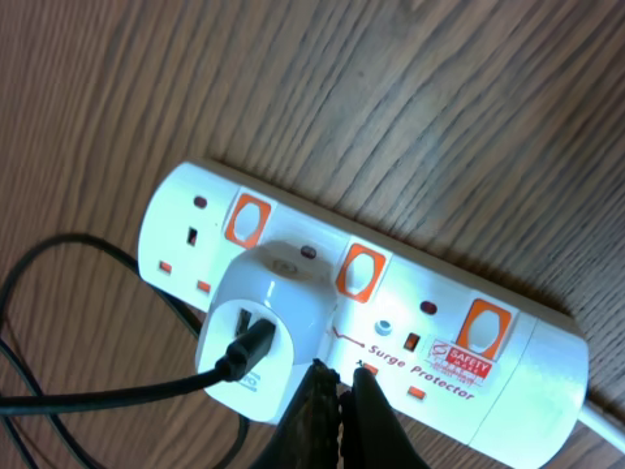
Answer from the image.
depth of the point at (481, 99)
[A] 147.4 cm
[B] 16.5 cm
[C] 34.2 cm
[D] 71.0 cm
B
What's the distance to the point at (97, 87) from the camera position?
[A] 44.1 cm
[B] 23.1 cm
B
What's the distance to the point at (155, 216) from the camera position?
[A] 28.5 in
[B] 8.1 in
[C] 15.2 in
B
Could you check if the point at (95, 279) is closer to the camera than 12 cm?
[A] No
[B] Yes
A
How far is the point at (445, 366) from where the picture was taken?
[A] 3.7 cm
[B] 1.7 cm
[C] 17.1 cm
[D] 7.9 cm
C
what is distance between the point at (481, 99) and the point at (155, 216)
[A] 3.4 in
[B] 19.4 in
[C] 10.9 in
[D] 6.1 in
D
